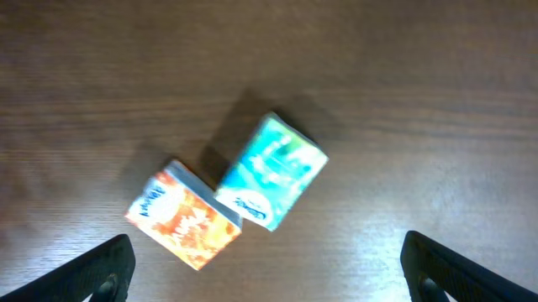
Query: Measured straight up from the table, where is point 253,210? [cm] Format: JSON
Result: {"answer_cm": 2.7}
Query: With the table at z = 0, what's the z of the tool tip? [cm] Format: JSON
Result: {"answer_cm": 12.8}
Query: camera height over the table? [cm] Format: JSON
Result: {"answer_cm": 21.1}
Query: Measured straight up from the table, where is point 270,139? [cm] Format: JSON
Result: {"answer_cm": 2.6}
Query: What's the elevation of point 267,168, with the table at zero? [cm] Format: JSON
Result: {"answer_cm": 2.7}
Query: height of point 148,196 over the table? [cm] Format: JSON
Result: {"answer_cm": 2.6}
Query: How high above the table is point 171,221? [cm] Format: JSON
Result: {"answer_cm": 2.7}
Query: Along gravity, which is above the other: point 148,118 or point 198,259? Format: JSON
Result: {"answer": "point 198,259"}
